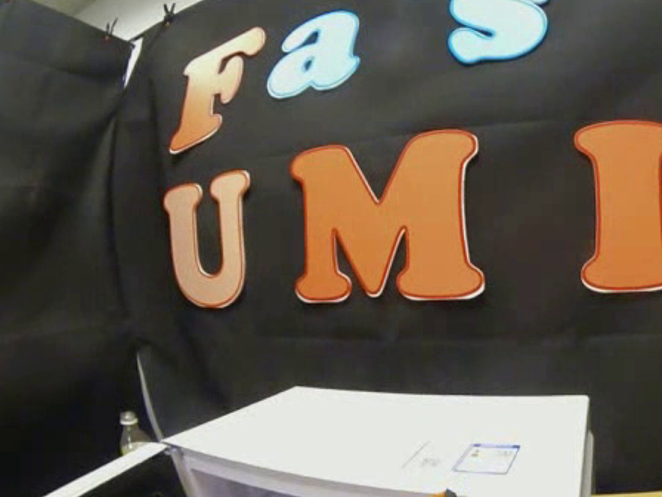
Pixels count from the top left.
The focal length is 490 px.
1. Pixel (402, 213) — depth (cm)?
It's about 74.9 centimetres away.
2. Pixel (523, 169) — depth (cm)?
It's about 65.5 centimetres away.
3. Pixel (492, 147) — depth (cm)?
It's about 68.4 centimetres away.
